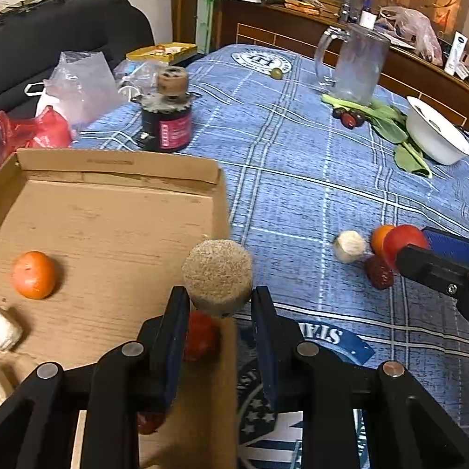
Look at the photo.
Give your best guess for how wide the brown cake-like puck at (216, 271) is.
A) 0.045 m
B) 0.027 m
B
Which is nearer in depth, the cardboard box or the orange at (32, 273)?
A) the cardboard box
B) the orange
B
